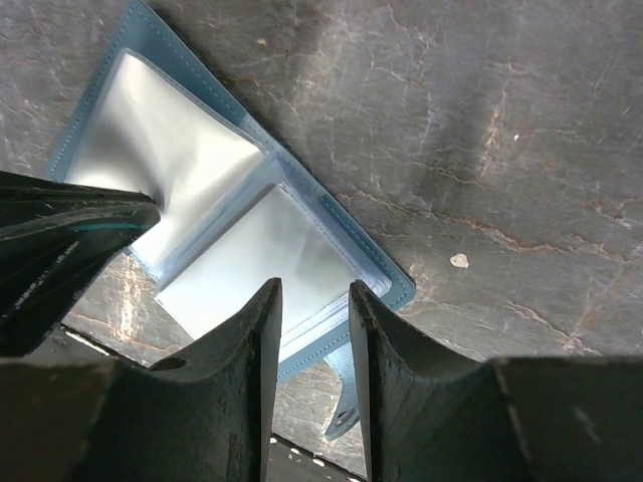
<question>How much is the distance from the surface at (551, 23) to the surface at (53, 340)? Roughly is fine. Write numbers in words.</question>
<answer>Twelve inches.</answer>
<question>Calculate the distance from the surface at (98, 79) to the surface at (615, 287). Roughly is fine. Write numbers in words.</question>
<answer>Nine inches.</answer>
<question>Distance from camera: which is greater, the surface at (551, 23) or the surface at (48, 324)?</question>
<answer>The surface at (48, 324).</answer>
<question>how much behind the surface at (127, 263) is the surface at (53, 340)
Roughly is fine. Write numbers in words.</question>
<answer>Two inches.</answer>
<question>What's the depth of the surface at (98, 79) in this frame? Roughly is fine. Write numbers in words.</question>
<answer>Seven inches.</answer>
